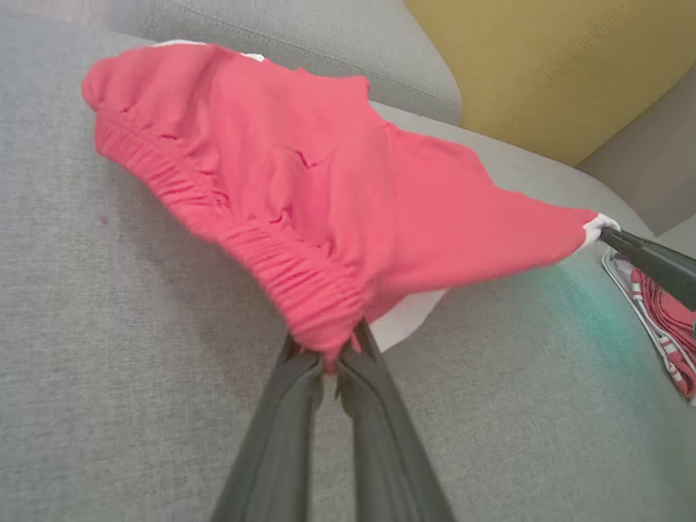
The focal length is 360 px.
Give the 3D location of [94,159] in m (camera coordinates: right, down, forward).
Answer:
(-0.130, -0.052, 0.171)

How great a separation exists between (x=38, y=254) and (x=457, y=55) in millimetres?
779

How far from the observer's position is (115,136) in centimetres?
13.6

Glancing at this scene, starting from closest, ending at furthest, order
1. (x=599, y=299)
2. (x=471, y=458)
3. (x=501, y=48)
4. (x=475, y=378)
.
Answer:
(x=471, y=458), (x=475, y=378), (x=599, y=299), (x=501, y=48)

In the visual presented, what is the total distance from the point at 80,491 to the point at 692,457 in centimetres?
43.4

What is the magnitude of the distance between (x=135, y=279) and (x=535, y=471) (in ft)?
0.765

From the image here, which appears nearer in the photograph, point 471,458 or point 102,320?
point 102,320

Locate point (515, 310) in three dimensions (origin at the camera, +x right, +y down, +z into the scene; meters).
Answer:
(0.120, 0.036, 0.264)

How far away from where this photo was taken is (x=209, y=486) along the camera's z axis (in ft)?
0.416

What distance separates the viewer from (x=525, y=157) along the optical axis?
508 mm

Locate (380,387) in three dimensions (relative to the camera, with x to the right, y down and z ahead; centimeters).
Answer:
(0.6, 2.5, 7.0)

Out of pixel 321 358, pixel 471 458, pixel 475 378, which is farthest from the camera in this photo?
pixel 475 378

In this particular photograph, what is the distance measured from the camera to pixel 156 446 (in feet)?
0.409

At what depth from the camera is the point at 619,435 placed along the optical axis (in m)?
0.259

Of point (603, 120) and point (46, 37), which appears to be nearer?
point (46, 37)

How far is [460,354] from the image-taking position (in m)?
0.217

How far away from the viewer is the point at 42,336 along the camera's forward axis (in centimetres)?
12.4

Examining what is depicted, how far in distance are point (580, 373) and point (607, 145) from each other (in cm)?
69.7

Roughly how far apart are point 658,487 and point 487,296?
190mm

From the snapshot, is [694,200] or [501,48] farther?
[694,200]

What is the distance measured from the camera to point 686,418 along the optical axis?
323mm

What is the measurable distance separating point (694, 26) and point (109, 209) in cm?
82.8

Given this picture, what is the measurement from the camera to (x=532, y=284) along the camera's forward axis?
293mm
